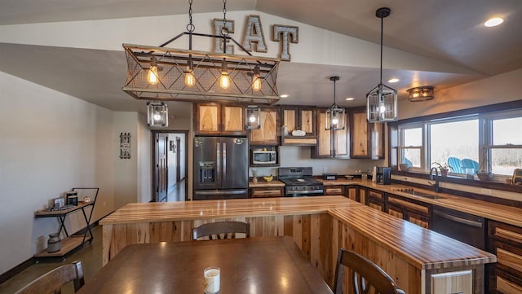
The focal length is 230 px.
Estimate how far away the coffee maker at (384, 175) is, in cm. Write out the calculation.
Edge pixels: (383, 166), (383, 184)
Actual size ≈ 32.0 cm
Size in pixels = 184 - 166 = 18 px
Depth = focal length × actual size / size in pixels = 230 × 32.0 / 18 = 408.9 cm
